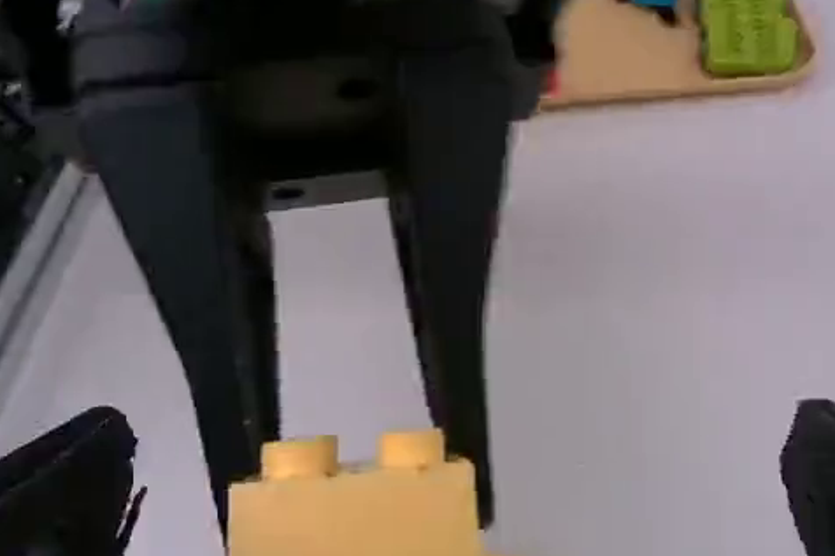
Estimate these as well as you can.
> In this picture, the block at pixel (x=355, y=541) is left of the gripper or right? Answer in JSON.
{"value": "left"}
